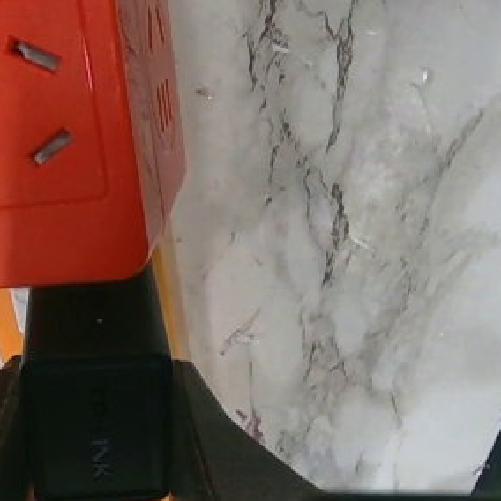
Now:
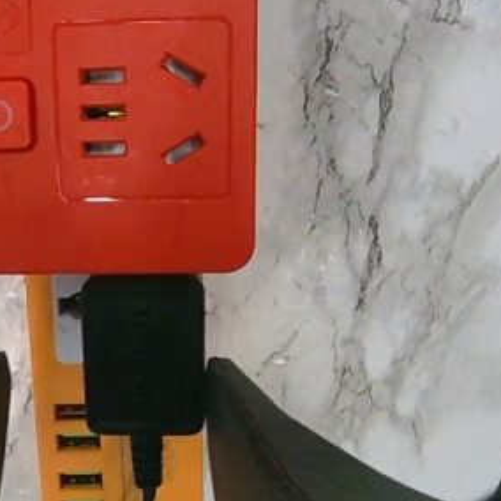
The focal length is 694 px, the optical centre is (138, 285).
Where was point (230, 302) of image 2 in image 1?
[185, 283]
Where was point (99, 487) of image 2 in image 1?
moved
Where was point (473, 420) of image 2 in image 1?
[459, 393]
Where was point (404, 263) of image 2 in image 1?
[375, 233]
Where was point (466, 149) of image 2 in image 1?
[443, 102]
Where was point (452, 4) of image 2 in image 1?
out of view
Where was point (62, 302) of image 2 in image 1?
moved
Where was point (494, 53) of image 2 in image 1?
out of view
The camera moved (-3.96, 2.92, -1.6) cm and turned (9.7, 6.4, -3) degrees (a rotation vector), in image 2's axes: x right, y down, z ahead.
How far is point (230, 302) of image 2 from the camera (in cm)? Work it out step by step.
Match in image 1: (185, 283)
Lens distortion: small
With the camera's turn undone = (185, 283) rotated by (-9.7, -6.4, 3) degrees = (104, 402)
Parallax in x = 104 - 230 = -126 px
Pixels from centre = 104 - 138 = -34 px
Depth = (focal length * move right - pixels from centre * move ahead) / parallax = (694 * (-3.96) - (-34) * (-1.6)) / (-126) = (-2748.24 - 54.4) / (-126) = -2802.64 / (-126) = 22.2 cm
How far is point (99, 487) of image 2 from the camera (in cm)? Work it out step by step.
Match in image 1: it moved, so can't triangulate
Estimated depth ~ 18.6 cm
